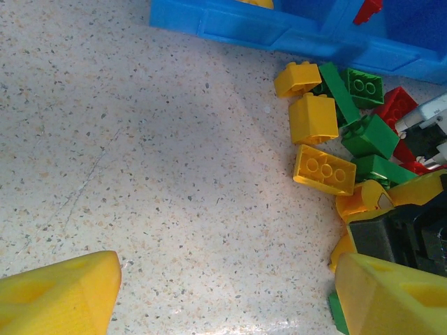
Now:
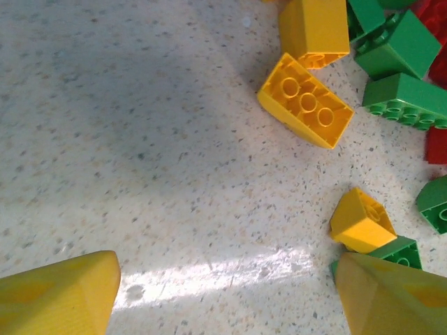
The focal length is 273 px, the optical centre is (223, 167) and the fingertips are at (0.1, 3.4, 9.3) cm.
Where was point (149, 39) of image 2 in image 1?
[202, 116]
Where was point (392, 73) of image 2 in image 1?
[368, 154]
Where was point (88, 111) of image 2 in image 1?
[156, 162]
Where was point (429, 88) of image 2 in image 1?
[394, 166]
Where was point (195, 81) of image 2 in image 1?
[231, 147]
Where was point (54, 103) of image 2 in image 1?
[134, 154]
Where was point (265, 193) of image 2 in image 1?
[278, 234]
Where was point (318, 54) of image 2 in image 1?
[317, 135]
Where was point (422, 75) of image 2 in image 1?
[388, 157]
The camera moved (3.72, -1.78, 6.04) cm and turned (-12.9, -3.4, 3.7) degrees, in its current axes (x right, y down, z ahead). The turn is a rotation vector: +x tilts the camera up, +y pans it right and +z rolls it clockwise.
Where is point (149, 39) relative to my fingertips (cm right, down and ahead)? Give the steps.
In image 1: (202, 116)
Lens distortion: small
Corrected for the turn = (202, 116) rotated by (12.9, 3.4, -3.7) degrees = (212, 50)
Parallax in x = 212 - 149 = 63 px
Pixels from centre = 212 - 223 = -11 px
Depth = (focal length * move right - pixels from centre * move ahead) / parallax = (273 * 3.72 - (-11) * 6.04) / 63 = (1015.56 - (-66.44)) / 63 = 1082 / 63 = 17.2 cm
Right of the camera = (x - centre x) * depth / focal length = (149 - 223) * 17.2 / 273 = -4.7 cm
Down from the camera = (y - centre y) * depth / focal length = (39 - 167) * 17.2 / 273 = -8.1 cm
Offset = (right, down, depth) - fingertips = (-4.7, -8.1, 17.2) - (0.1, 3.4, 9.3) = (-4.8, -11.5, 7.9) cm
Between the fingers? no
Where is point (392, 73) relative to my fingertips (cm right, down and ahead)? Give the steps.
In image 1: (368, 154)
Lens distortion: small
Corrected for the turn = (368, 154) rotated by (12.9, 3.4, -3.7) degrees = (393, 78)
Parallax in y = 78 - 73 = 5 px, too small to triangulate
Depth ~ 19.9 cm
Right of the camera ~ 12.5 cm
Down from the camera ~ -6.9 cm
Offset = (right, down, depth) - fingertips = (12.5, -6.9, 19.9) - (0.1, 3.4, 9.3) = (12.4, -10.3, 10.6) cm
Between the fingers? no
